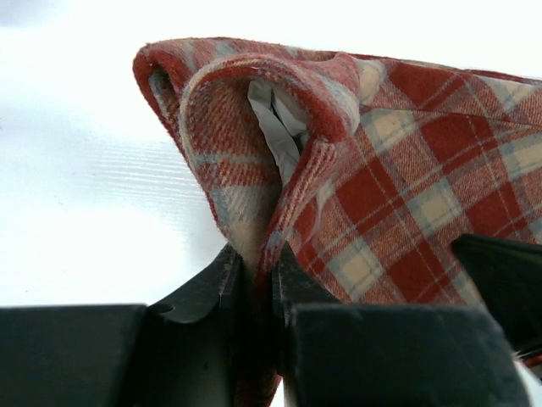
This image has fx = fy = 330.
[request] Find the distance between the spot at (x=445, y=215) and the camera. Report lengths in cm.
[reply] ~31.9 centimetres
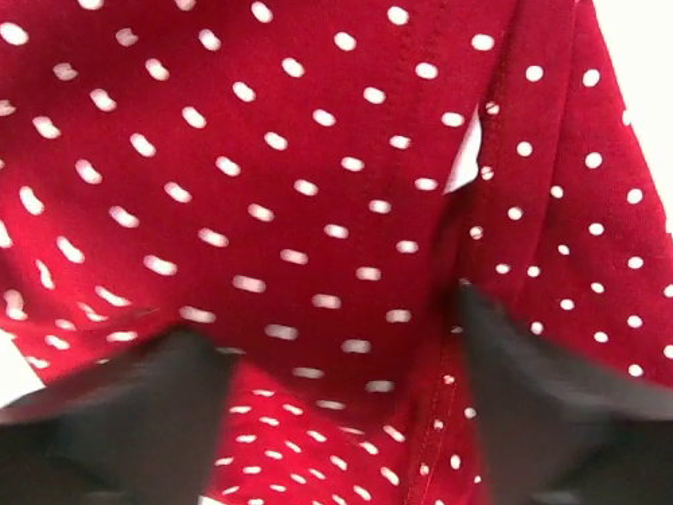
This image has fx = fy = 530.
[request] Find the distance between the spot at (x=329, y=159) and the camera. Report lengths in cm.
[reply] ~11.4 centimetres
